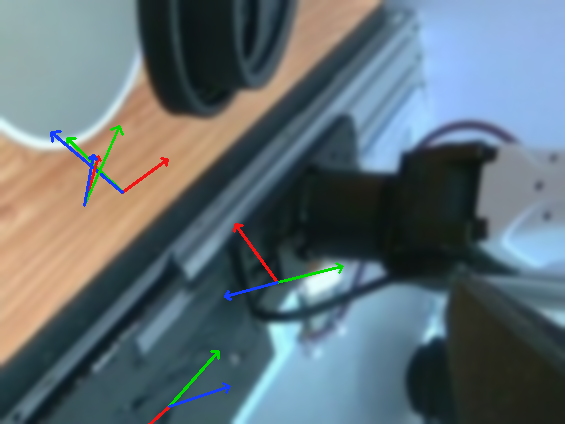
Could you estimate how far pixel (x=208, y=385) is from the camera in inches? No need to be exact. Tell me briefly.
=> It's about 20 inches away.
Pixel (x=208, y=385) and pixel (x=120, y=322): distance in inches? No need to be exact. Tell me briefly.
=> roughly 4 inches
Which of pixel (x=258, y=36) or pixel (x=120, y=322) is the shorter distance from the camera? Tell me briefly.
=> Pixel (x=258, y=36), I think.
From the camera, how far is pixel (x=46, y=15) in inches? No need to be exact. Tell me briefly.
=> The depth is 10 inches.
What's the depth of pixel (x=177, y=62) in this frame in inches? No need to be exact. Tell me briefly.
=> Maybe 8 inches.
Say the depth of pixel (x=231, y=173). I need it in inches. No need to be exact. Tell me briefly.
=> 21 inches.
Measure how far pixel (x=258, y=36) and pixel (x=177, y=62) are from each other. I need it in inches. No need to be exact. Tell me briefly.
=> Just about 1 inch.
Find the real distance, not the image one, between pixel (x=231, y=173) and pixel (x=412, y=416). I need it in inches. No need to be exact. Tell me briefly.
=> It comes to 18 inches.
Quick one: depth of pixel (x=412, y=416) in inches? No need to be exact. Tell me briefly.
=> That's 36 inches.
